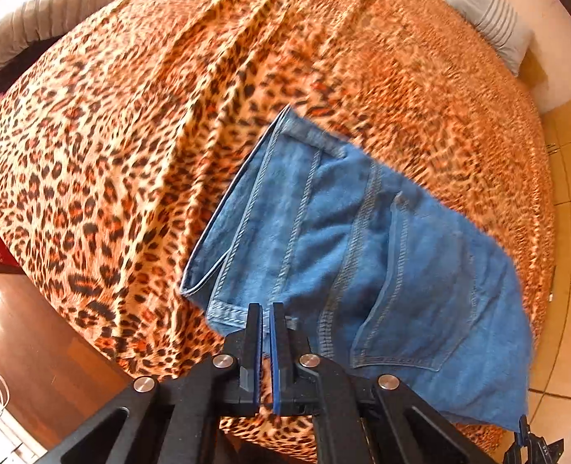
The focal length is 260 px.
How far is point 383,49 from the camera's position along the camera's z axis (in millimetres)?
326

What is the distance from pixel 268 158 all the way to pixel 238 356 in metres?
0.15

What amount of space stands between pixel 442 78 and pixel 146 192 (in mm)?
540

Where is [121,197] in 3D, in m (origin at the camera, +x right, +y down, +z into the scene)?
(-0.132, -0.030, 0.176)

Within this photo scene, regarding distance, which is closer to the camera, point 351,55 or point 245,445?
point 245,445

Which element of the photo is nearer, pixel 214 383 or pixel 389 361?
pixel 214 383

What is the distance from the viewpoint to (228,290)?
161mm

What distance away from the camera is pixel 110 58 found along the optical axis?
18.9 centimetres

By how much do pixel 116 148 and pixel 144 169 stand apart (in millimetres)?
38

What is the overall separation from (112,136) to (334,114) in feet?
0.74

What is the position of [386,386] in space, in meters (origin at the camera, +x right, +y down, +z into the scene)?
(0.031, 0.045, 0.061)

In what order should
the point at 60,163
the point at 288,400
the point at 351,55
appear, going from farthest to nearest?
the point at 351,55, the point at 60,163, the point at 288,400

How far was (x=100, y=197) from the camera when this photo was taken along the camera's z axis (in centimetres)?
16.9

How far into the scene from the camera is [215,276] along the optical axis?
0.540ft

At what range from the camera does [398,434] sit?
0.04 metres

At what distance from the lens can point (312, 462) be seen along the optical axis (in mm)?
184

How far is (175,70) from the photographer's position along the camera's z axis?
21.0 cm

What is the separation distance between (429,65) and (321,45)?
26.2cm

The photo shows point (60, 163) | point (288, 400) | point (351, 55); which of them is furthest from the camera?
point (351, 55)

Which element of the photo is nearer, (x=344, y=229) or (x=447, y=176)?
(x=344, y=229)

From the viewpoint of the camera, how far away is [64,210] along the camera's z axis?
0.16 meters

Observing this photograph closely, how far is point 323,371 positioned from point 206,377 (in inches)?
1.38

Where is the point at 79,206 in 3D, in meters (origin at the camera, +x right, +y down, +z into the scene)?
(-0.171, -0.024, 0.162)
